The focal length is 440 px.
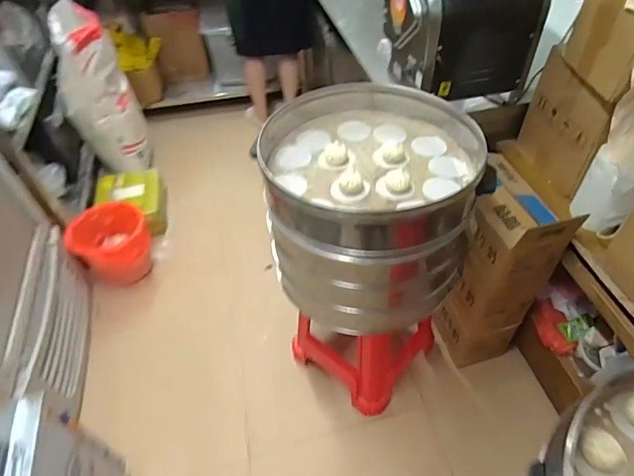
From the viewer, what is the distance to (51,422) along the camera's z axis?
3.214 feet

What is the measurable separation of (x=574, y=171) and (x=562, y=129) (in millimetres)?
122

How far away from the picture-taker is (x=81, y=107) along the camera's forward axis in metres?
1.960

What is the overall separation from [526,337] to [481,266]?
42.2cm

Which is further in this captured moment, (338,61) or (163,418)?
(338,61)

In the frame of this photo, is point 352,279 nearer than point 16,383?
Yes

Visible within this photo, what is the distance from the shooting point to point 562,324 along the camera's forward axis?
1.360 m

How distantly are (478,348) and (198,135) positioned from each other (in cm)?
188.5

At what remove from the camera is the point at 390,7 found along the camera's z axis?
1146 millimetres

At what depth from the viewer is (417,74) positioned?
1143 mm

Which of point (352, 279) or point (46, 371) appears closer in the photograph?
point (352, 279)

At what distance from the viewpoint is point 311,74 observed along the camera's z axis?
8.278 feet

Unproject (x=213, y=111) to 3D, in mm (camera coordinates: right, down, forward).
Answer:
(-606, -751, 2659)

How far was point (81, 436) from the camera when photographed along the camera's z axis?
112.6 cm

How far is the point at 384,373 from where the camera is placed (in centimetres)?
132.9

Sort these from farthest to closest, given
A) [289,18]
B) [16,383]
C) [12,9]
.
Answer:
[289,18] > [12,9] > [16,383]

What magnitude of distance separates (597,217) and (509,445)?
0.709 meters

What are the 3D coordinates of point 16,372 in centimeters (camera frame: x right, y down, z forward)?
(-80.6, 36.3, 126.2)

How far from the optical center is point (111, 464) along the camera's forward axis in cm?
124.7

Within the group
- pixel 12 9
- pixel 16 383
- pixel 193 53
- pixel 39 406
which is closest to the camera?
pixel 39 406

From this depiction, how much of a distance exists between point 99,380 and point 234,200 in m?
1.013

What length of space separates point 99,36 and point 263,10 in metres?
0.768

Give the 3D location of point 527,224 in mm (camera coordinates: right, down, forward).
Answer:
(563, -37, 1116)
